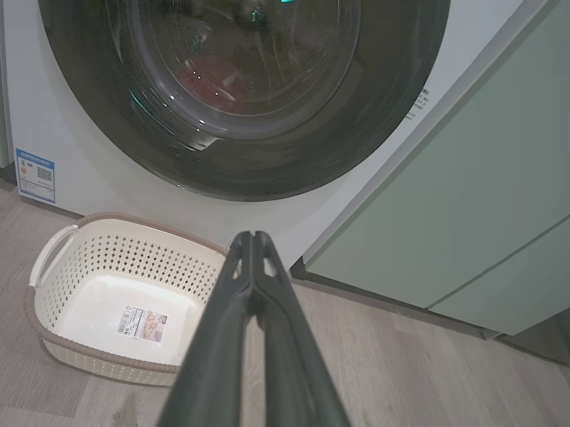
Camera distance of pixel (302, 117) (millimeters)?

444 mm, roughly.

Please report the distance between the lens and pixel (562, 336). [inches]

Roughly 46.9 in from the viewpoint.

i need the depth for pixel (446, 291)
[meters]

That's 0.825 m.

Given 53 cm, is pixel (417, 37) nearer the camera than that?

yes

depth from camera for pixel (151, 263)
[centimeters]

Close to 56.7 cm.

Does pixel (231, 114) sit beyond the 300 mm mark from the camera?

yes

